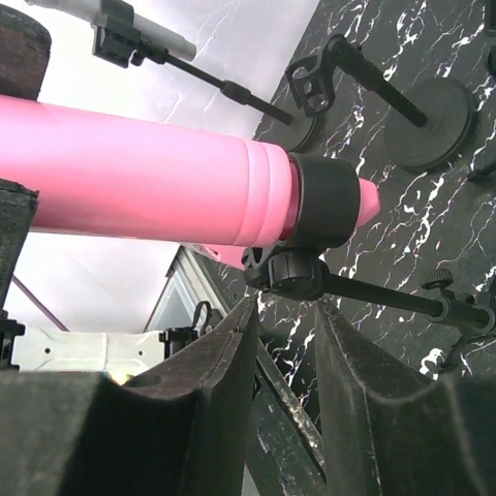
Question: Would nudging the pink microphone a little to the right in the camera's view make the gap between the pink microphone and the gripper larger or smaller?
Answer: smaller

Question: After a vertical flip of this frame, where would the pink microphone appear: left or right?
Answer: left

